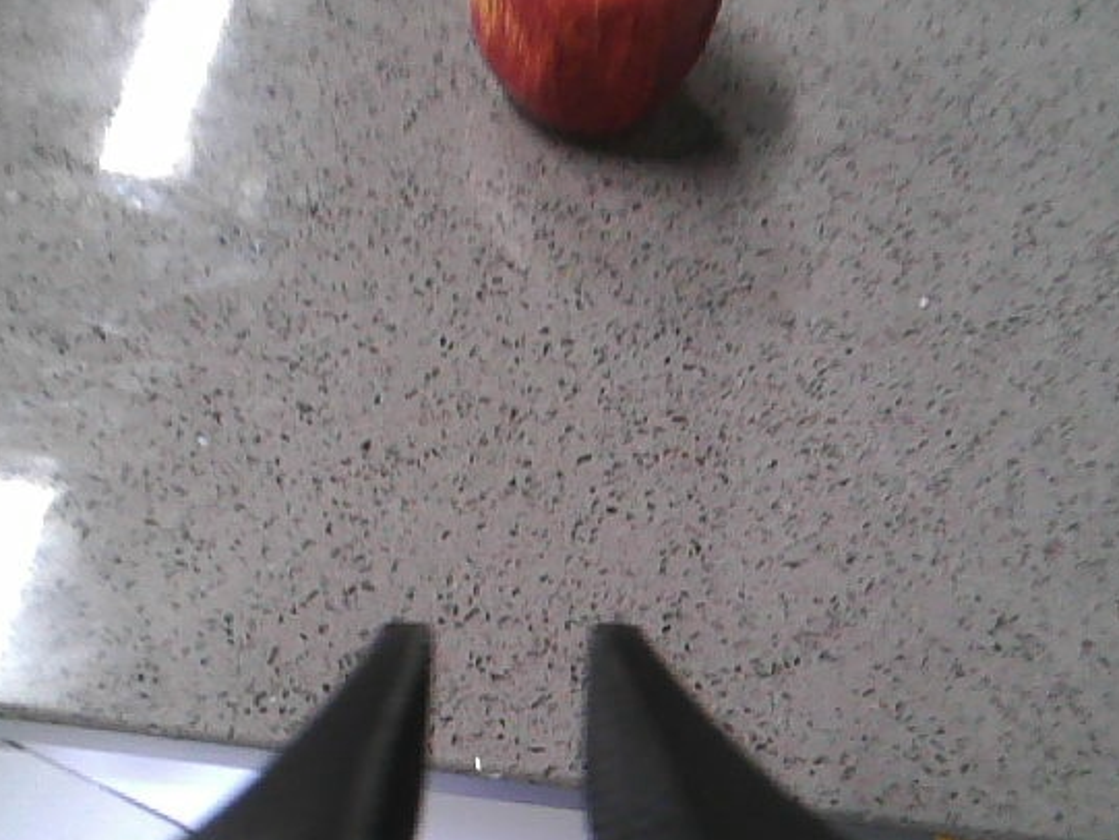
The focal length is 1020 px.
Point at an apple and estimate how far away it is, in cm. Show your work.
Location: (586, 52)
Opposite edges: (487, 57), (696, 57)
Size in the image = 696 − 487 = 209 px
Real size ≈ 5.9 cm
Distance from the camera = focal length × real size / size in the image = 1020 × 5.9 / 209 = 28.8 cm
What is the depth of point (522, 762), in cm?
22.7
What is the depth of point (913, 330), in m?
0.287
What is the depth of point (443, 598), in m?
0.242
